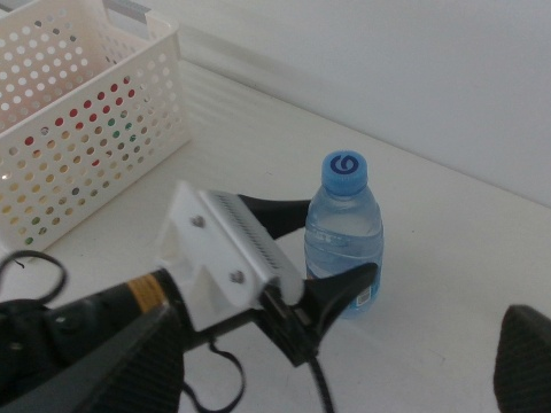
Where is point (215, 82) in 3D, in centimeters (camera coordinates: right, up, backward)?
(-8.1, 16.9, -71.1)

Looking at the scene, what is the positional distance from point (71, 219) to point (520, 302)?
443mm

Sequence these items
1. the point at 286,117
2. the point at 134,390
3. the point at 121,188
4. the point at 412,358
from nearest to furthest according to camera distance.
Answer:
the point at 134,390 < the point at 412,358 < the point at 121,188 < the point at 286,117

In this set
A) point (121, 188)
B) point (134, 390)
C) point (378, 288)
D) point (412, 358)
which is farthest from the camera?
point (121, 188)

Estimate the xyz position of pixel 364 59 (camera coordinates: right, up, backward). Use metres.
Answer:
(0.097, 0.161, -0.560)

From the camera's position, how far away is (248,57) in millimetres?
687

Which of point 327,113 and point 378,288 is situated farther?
point 327,113

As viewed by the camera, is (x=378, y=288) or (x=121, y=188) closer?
(x=378, y=288)

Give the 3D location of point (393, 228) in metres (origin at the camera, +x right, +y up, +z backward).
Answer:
(0.120, -0.023, -0.522)

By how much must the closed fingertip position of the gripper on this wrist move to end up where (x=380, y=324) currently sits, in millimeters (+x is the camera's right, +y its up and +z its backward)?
(78, -73, -338)

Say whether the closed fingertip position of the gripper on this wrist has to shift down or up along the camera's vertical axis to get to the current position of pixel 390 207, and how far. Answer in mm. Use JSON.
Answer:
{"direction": "up", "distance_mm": 31}

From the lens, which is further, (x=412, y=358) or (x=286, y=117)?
(x=286, y=117)

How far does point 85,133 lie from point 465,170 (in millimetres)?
399

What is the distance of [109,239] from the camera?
0.538 m

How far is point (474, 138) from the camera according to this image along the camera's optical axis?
53.4 cm

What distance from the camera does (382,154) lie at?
0.593 m

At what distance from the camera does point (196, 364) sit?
0.443 metres

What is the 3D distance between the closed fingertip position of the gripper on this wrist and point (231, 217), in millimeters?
175

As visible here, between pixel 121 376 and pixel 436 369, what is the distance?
381mm

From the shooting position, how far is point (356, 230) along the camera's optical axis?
36.8 centimetres

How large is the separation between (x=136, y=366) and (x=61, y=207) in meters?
0.472

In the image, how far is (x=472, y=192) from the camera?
54.4 cm

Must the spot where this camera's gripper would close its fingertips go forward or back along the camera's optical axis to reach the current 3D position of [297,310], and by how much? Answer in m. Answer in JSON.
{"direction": "forward", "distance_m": 0.200}

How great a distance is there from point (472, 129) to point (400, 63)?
0.333 feet

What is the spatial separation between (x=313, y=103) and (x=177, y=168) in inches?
7.57

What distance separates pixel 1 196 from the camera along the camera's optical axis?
0.471m

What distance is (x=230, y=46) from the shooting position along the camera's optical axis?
69.6cm
